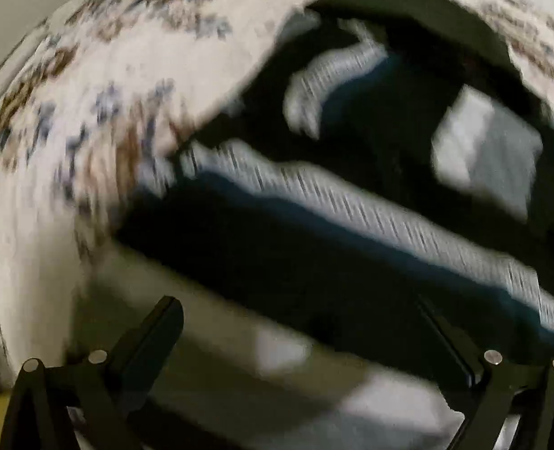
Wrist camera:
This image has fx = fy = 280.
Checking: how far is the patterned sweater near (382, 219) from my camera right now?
7.1 in

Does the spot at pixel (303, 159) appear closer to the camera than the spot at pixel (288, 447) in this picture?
No

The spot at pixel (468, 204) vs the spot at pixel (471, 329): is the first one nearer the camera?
No

